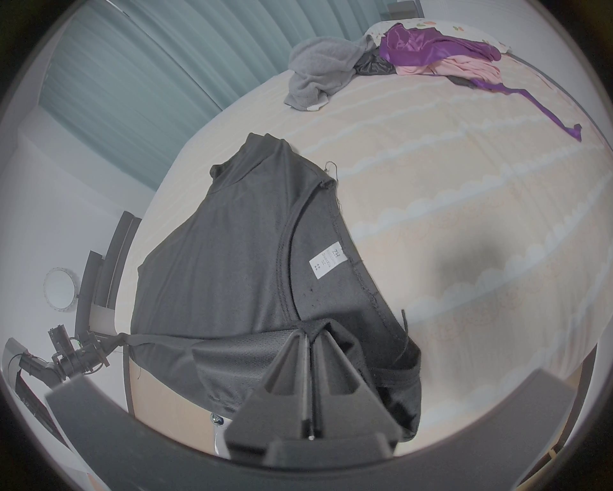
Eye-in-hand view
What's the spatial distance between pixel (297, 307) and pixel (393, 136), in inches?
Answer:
Around 8.7 in, point to point.
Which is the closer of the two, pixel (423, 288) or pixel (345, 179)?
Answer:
Pixel (423, 288) sits closer.
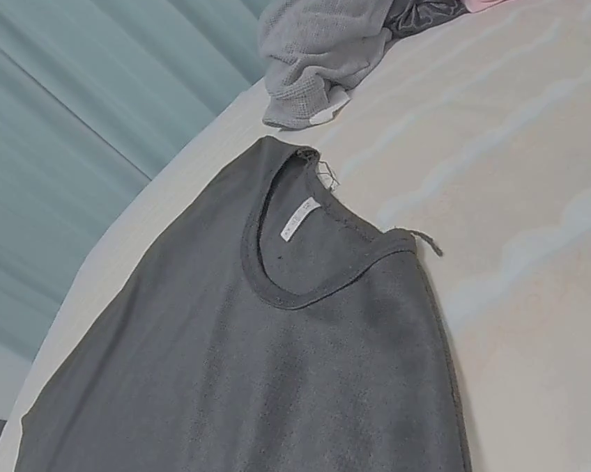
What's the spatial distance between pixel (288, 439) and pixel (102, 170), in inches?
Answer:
Around 69.6 in, point to point.
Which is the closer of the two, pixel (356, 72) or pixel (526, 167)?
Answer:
Pixel (526, 167) sits closer.
